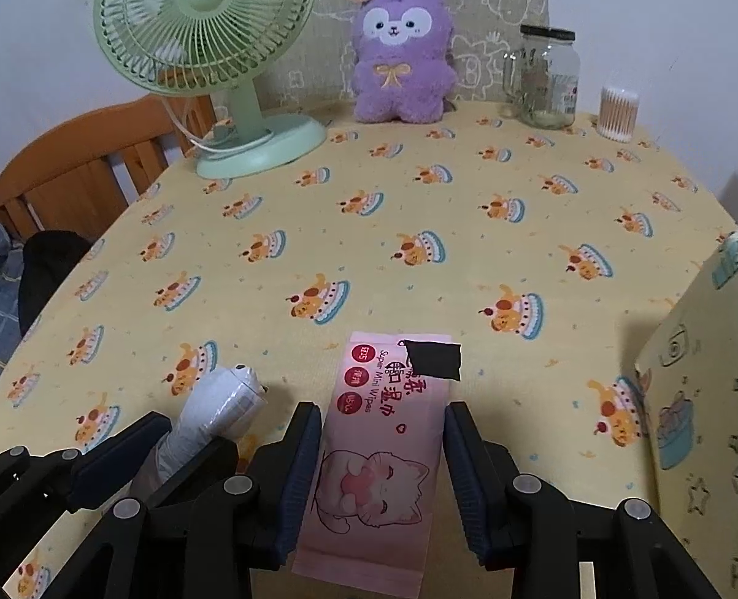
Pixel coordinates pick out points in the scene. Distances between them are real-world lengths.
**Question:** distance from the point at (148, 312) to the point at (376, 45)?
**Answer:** Looks like 41 cm.

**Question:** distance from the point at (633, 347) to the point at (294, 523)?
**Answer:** Looks like 20 cm.

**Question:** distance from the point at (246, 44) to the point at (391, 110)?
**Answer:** Looks like 22 cm.

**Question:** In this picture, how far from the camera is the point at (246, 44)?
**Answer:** I'd estimate 29 cm.

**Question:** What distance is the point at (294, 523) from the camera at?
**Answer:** The point at (294, 523) sits about 8 cm away.

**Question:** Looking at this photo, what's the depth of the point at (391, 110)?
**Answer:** About 45 cm from the camera.

